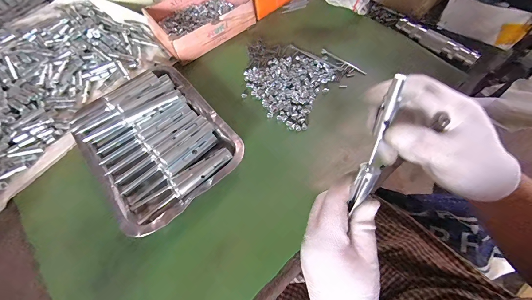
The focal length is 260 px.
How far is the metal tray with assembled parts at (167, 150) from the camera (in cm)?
37.7
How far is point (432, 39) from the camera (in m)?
0.420
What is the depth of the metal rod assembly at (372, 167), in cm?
21.5
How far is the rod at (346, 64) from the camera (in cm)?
44.4
